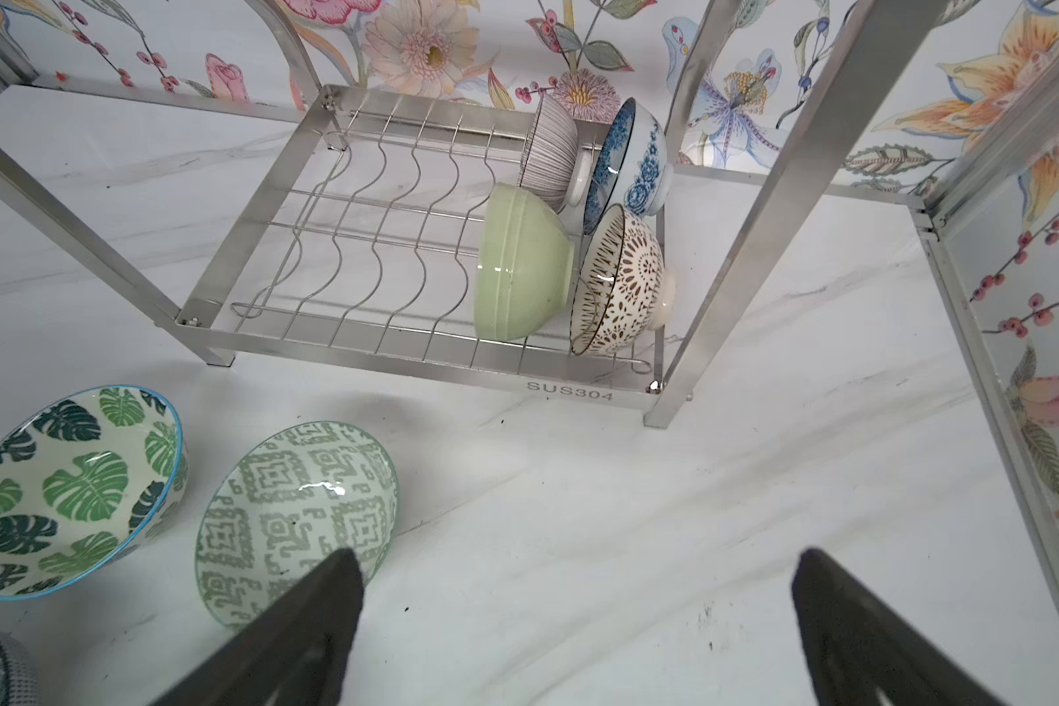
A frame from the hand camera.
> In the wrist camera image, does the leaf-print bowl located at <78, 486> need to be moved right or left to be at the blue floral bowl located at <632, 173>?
right
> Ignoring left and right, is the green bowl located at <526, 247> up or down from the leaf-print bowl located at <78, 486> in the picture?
up
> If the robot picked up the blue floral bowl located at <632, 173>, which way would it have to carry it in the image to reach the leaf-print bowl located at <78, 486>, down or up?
down
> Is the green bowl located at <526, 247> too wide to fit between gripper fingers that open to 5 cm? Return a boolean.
True
